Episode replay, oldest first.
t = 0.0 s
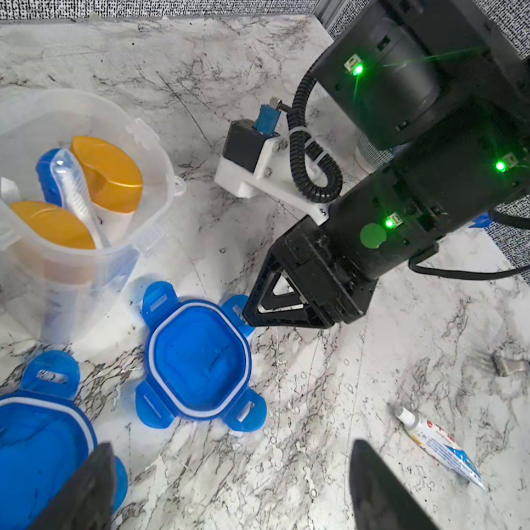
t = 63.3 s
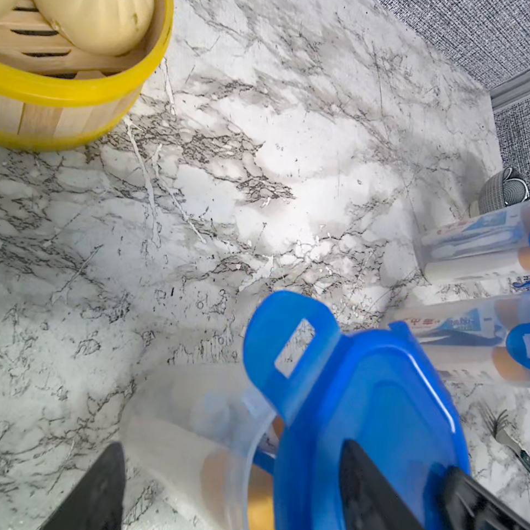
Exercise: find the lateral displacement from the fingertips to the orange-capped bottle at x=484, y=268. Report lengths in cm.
Right: 28.0 centimeters

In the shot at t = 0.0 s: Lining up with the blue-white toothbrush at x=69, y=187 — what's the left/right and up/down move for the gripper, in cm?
Left: 6.7 centimeters, then up: 3.9 centimeters

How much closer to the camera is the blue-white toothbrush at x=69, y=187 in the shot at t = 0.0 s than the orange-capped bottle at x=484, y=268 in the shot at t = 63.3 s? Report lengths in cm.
23.8 centimeters

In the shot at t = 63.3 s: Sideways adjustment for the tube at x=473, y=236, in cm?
Right: 27.4 centimeters

